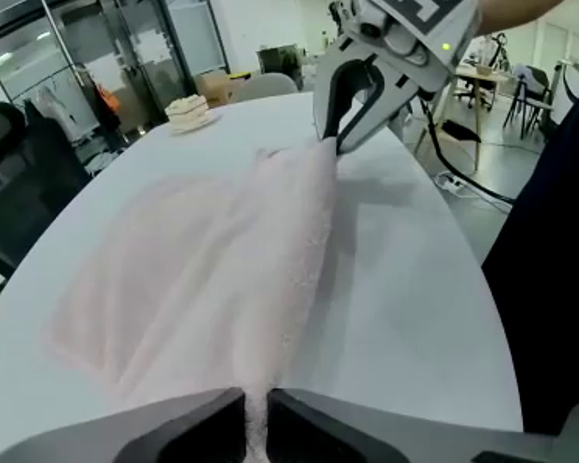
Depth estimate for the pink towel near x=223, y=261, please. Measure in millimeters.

Estimated at 191 millimeters.

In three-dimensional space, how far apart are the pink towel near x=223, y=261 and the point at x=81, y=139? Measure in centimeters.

My estimate is 389.7 centimeters.

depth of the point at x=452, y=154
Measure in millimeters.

Roughly 1836 millimeters from the viewpoint.

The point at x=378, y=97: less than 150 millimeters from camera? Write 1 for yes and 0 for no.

0

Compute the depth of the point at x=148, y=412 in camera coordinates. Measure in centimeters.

5.8 centimeters, roughly.

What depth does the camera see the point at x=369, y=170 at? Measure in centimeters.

The depth is 31.0 centimeters.

